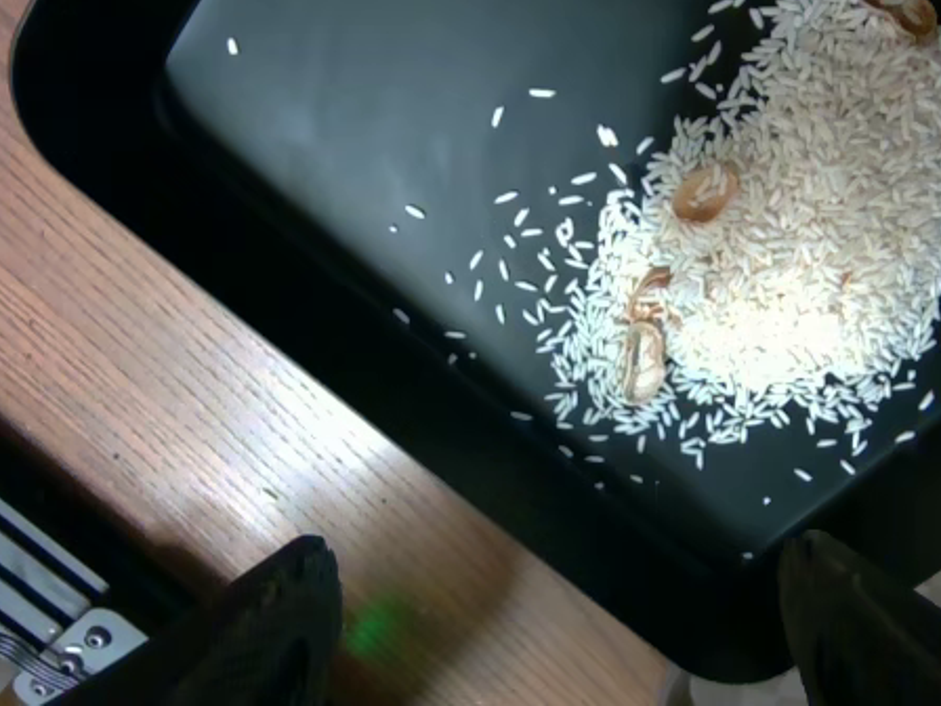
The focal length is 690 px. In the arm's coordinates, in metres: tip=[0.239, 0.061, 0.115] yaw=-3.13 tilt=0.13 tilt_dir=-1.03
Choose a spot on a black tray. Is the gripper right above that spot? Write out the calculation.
Black tray: pixel (257, 156)
Where the gripper would land: (578, 306)
Gap right in the image ≈ -0.098 m
Gap up in the image ≈ 0.043 m
Image right, in the arm's axes = (cos(yaw), sin(yaw)) = (cos(-3.13), sin(-3.13)) = (-1.000, -0.012)
Image up, in the arm's axes = (-sin(yaw), cos(yaw)) = (0.012, -1.000)
Move = gap right × image right + gap up × image up = -0.098 × (-1.000, -0.012) + 0.043 × (0.012, -1.000) = (0.099, -0.042) m
New position = tip + move = (0.239, 0.061) + (0.099, -0.042) = (0.338, 0.019) m
Distance to move = √(0.099² + (-0.042)²) = 0.108 m
Lined up (within 0.02 m)? 0.108 ≥ 0.02, so no
